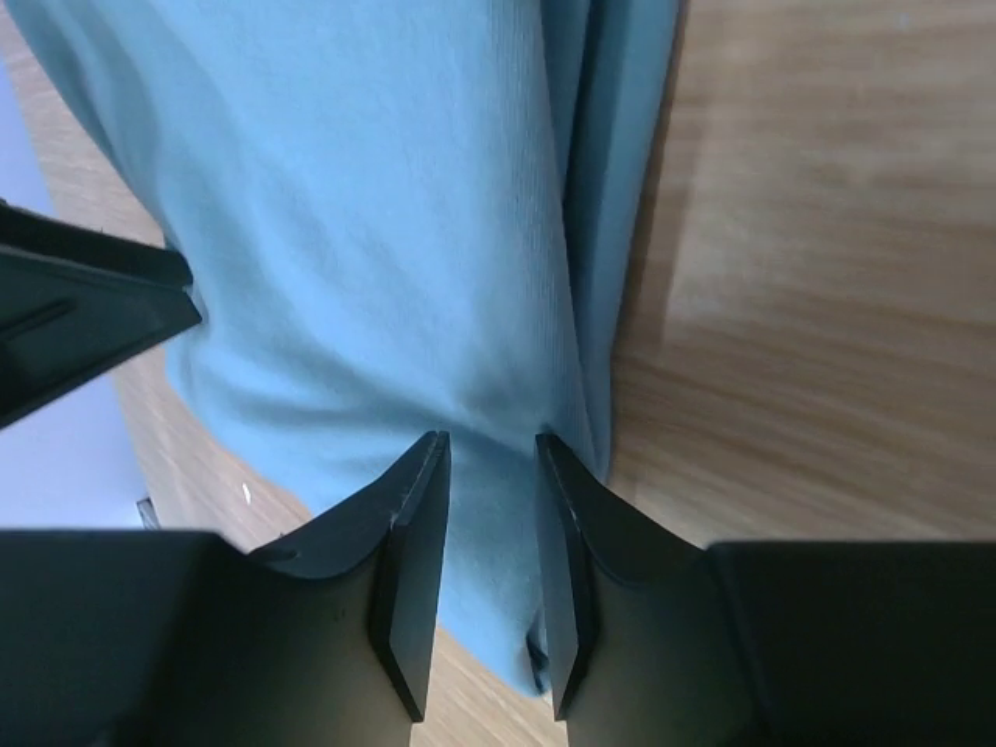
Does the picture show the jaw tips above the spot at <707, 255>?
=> no
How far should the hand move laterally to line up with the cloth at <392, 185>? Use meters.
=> left: 0.023
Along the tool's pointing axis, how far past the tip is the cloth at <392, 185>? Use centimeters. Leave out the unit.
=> 4.7
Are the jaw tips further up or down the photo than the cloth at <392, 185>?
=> down
